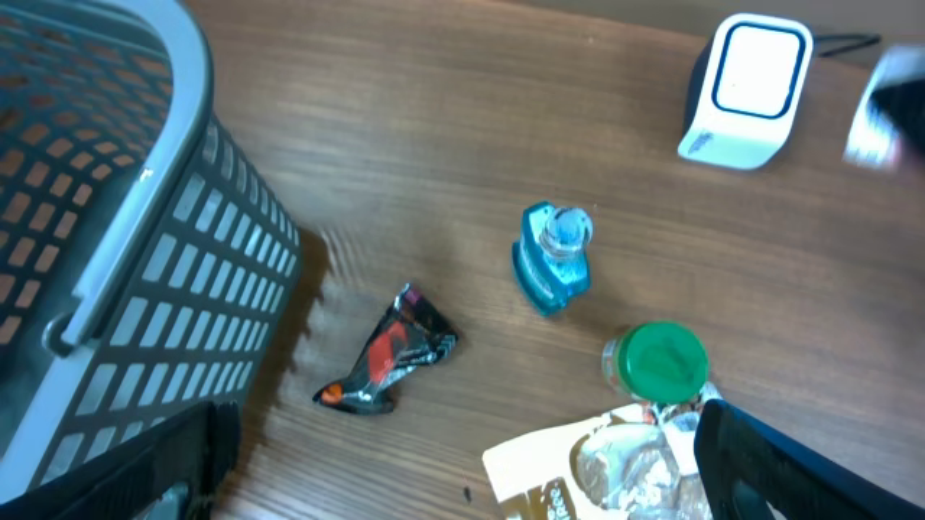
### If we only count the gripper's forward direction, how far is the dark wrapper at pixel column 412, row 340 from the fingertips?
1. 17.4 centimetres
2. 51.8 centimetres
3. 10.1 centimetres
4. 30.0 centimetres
4. 30.0 centimetres

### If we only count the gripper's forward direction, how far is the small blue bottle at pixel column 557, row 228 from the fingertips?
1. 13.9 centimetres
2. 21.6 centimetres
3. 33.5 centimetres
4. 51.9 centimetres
2. 21.6 centimetres

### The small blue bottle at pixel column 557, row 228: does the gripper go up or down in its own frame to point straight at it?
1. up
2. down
2. down

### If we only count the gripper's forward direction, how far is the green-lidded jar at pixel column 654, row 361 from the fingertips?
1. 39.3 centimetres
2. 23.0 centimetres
2. 23.0 centimetres

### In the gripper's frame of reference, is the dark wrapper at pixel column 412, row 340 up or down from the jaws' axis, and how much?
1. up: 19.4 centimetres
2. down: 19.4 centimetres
2. down: 19.4 centimetres

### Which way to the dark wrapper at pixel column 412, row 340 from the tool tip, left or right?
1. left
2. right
1. left

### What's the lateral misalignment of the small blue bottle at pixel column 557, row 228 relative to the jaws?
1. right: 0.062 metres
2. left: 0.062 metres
1. right: 0.062 metres

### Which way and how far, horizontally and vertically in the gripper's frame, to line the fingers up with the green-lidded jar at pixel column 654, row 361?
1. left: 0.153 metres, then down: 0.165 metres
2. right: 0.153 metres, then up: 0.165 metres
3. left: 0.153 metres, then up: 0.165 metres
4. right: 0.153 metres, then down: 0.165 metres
4. right: 0.153 metres, then down: 0.165 metres

